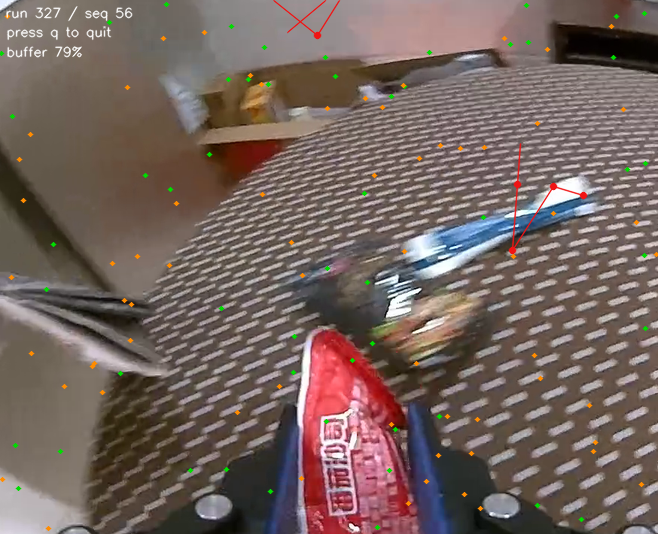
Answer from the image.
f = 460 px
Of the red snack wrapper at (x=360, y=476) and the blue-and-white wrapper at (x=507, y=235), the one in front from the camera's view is the red snack wrapper.
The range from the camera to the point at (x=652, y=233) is 20.4 cm.
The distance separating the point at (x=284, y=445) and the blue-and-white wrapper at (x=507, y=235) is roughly 17.6 cm.
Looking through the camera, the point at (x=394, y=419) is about 11.1 cm away.
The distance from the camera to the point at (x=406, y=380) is 19.0 cm.
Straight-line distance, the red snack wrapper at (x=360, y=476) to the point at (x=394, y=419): 1.8 cm.
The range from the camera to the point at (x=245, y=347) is 22.6 cm.
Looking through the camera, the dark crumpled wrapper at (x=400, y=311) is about 21.0 cm away.
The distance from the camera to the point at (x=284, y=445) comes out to 9.5 cm.
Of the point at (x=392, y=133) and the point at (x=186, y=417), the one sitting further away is the point at (x=392, y=133).
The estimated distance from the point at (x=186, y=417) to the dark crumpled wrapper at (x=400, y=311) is 11.3 cm.
